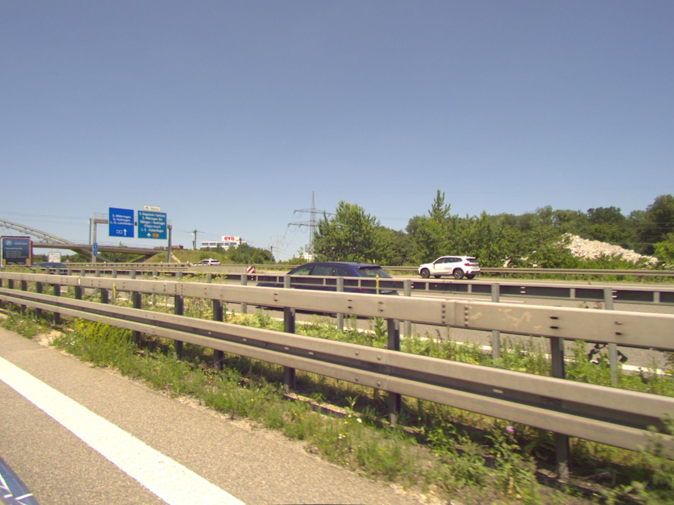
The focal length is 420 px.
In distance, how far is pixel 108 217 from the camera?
66700 millimetres

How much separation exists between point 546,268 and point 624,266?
5.00 m

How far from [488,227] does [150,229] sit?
5808 cm

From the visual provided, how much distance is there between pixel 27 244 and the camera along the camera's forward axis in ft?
140

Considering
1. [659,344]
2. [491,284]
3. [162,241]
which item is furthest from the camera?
[162,241]

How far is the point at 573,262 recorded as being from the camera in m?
31.0

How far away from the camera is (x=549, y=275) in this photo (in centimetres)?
3161

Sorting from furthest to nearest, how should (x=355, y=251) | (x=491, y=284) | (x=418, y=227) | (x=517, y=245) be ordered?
(x=355, y=251) → (x=418, y=227) → (x=517, y=245) → (x=491, y=284)

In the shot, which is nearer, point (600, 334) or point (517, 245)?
point (600, 334)

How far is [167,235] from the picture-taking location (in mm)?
74024

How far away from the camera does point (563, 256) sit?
31.8 metres

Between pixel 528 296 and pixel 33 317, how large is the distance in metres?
11.5

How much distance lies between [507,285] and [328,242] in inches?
1721

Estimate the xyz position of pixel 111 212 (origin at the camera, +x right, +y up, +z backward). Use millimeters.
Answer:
(-36657, 6326, -67066)

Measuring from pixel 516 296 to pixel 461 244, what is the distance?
3275 cm

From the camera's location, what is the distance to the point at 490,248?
34.3 metres

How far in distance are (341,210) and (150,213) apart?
40.2 m

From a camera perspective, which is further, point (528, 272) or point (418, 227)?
point (418, 227)

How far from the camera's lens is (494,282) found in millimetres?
5794

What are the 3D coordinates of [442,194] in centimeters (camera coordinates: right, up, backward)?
(1956, 1043, -7861)

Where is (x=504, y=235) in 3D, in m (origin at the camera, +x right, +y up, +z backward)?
(13.91, 1.38, -35.44)

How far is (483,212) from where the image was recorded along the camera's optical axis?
36435 millimetres

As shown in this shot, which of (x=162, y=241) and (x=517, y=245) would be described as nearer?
(x=517, y=245)
